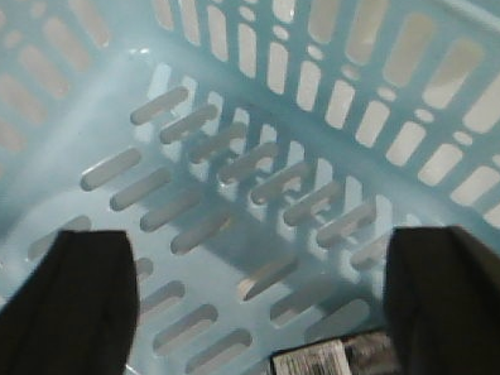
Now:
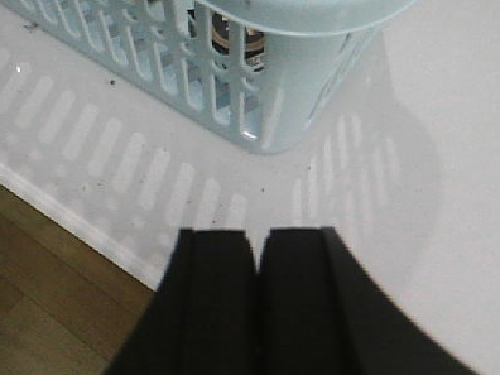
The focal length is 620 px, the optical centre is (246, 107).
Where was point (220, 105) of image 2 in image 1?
out of view
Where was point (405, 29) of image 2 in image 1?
out of view
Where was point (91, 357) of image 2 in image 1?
hidden
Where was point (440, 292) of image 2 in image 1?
out of view
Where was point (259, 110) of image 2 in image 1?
out of view
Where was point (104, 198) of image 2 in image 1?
out of view
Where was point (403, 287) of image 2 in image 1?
out of view
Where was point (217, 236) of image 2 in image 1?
on the gripper
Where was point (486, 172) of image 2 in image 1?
out of view
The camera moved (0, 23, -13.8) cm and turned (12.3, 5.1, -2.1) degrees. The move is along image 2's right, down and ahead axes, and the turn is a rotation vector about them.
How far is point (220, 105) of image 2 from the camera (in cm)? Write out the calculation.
Match in image 1: out of view, so can't triangulate
Depth ≈ 37.0 cm
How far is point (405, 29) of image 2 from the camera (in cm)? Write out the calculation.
Match in image 1: out of view, so can't triangulate
Depth ≈ 45.8 cm
